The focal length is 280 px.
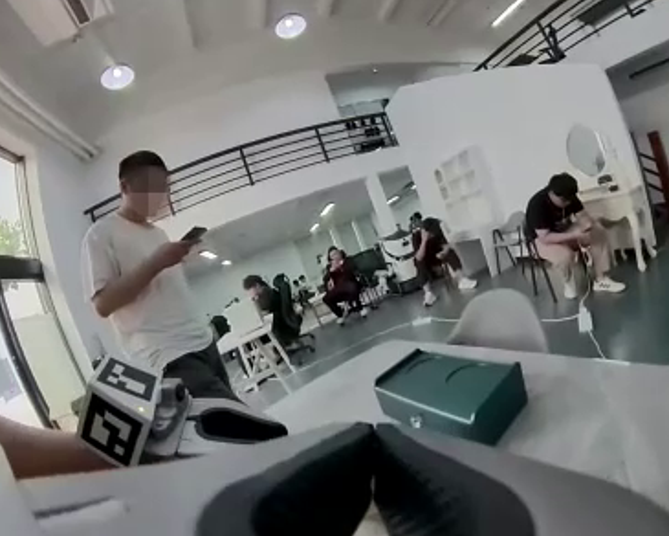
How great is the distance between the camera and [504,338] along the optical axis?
693 mm

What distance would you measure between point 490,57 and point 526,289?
462.8cm

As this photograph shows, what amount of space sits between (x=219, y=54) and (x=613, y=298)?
7430 mm

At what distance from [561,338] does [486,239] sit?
2.352 meters

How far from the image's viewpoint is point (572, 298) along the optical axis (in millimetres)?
1927

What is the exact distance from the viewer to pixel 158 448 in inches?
7.81

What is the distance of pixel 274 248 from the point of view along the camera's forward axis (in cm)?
774.5

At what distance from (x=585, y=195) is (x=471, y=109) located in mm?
2113

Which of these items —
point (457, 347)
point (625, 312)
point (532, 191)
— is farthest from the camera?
point (532, 191)

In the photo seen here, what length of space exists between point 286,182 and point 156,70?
3.807 m

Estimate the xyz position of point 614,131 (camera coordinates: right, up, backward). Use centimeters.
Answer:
(275.7, 146.5, -181.4)

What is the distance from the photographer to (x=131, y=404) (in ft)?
0.627

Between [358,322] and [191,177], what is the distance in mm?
3932

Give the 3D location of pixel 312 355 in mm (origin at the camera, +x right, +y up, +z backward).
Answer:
(-307, -1152, -3586)

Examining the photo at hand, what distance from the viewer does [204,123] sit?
4892mm

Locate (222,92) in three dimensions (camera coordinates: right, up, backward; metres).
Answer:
(-2.280, 3.459, -4.960)

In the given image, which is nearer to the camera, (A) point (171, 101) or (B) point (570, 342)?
(B) point (570, 342)

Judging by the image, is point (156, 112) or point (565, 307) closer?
point (565, 307)

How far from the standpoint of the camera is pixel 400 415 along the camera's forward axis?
467mm

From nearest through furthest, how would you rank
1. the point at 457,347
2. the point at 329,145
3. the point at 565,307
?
the point at 457,347, the point at 565,307, the point at 329,145

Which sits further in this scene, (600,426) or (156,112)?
(156,112)

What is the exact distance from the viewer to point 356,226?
26.535ft

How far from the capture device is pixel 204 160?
4793 mm
